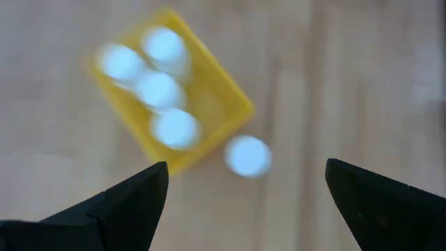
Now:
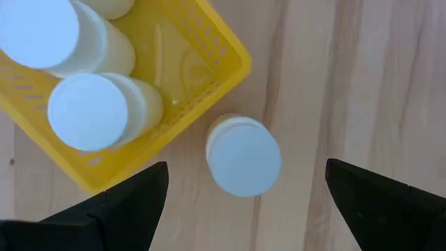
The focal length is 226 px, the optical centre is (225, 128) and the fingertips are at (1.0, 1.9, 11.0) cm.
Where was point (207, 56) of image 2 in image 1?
[225, 101]
